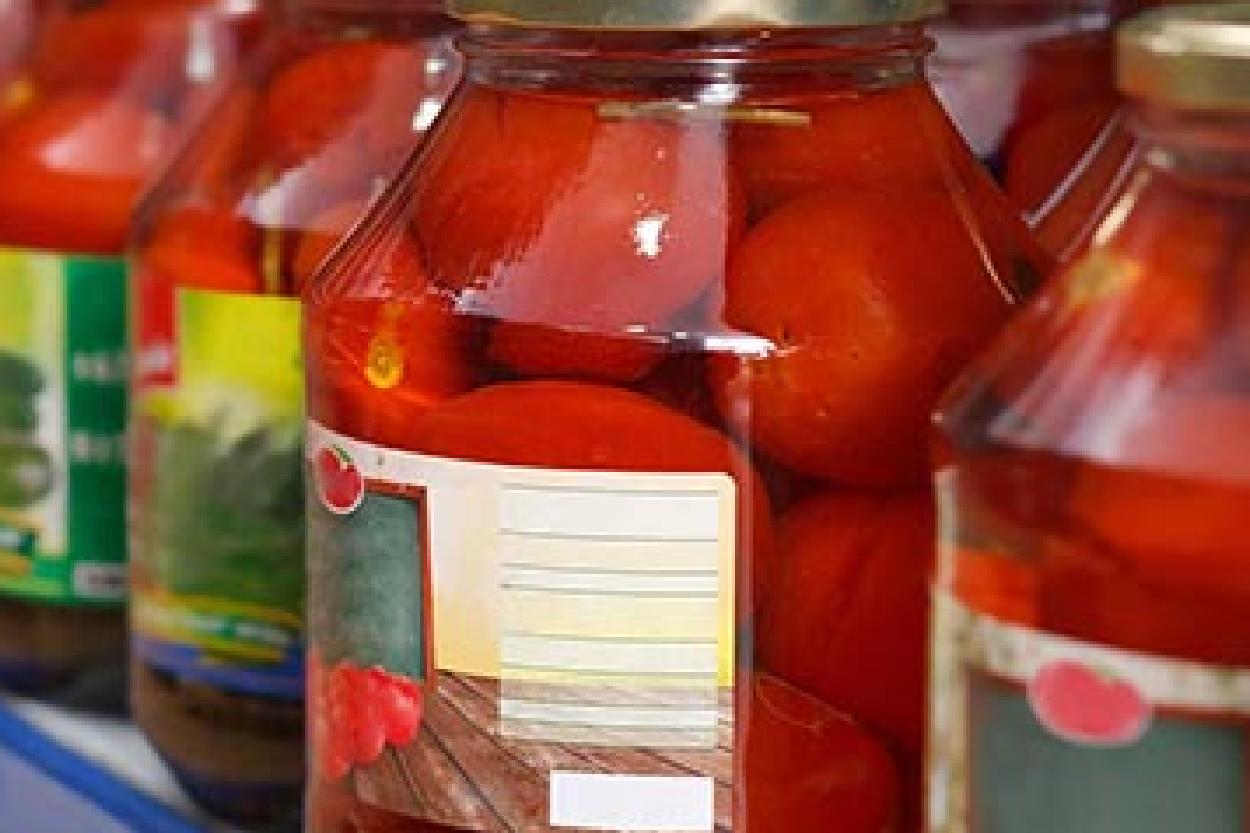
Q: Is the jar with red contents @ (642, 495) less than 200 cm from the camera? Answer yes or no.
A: Yes.
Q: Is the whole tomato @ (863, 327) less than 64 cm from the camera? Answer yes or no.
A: No.
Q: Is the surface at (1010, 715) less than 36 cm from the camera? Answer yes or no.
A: No.
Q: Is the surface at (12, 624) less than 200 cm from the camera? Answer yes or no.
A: Yes.
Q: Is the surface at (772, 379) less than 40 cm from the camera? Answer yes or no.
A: No.
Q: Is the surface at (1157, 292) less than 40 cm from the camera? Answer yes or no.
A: No.
